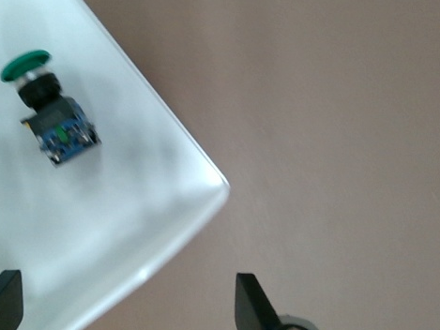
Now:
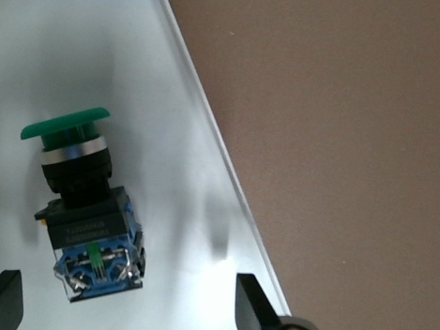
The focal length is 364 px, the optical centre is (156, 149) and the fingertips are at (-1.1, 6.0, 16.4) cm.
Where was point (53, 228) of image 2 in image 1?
[32, 124]
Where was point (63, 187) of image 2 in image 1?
[32, 99]
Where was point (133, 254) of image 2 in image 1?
[84, 127]
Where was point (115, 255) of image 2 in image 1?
[73, 130]
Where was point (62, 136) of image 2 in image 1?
[23, 70]
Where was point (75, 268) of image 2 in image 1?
[52, 146]
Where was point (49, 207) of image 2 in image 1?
[28, 116]
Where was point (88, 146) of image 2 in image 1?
[40, 71]
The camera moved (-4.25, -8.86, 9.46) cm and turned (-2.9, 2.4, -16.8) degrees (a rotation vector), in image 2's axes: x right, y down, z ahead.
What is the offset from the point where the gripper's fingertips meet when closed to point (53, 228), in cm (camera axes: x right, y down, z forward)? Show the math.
Same point in image 1: (32, 124)
Lens distortion: small
Without the rotation = (32, 124) rotated by (2.9, -2.4, 16.8) degrees = (30, 67)
Disparity in y = 67 − 228 = -161 px
Pixels from centre = 67 − 149 = -82 px
Depth = (focal length × move down − pixels from centre × move ahead) ÷ disparity = (364 × (-8.86) − (-82) × 9.46) ÷ (-161) = (-3225.04 − (-775.72)) ÷ (-161) = -2449.32 ÷ (-161) = 15.2 cm
Right of the camera = (x − centre x) × depth ÷ focal length = (53 − 156) × 15.2 ÷ 364 = -4.3 cm
Down from the camera = (y − centre y) × depth ÷ focal length = (228 − 149) × 15.2 ÷ 364 = 3.3 cm
From the fingertips = (right, down, depth) − fingertips = (-4.3, 3.3, 15.2) − (-1.1, 6.0, 16.4) = (-3.2, -2.7, -1.2) cm
Between the fingers? no
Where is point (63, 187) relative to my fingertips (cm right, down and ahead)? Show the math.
Same point in image 1: (32, 99)
Lens distortion: small
Without the rotation = (32, 99) rotated by (2.9, -2.4, 16.8) degrees = (37, 43)
Disparity in y = 43 − 187 = -144 px
Pixels from centre = 43 − 149 = -106 px
Depth = (focal length × move down − pixels from centre × move ahead) ÷ disparity = (364 × (-8.86) − (-106) × 9.46) ÷ (-144) = (-3225.04 − (-1002.76)) ÷ (-144) = -2222.28 ÷ (-144) = 15.4 cm
Right of the camera = (x − centre x) × depth ÷ focal length = (63 − 156) × 15.4 ÷ 364 = -3.9 cm
Down from the camera = (y − centre y) × depth ÷ focal length = (187 − 149) × 15.4 ÷ 364 = 1.6 cm
From the fingertips = (right, down, depth) − fingertips = (-3.9, 1.6, 15.4) − (-1.1, 6.0, 16.4) = (-2.8, -4.4, -1.0) cm
Between the fingers? no
